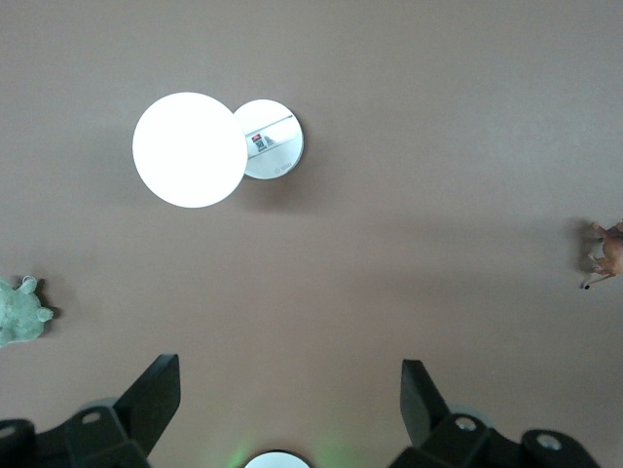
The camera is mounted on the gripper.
camera range to the white round-headed desk lamp located at <193, 148>: 390 mm
the white round-headed desk lamp located at <193, 148> est. width: 103 mm
the green plush toy located at <22, 314> distance from viewpoint: 631 mm
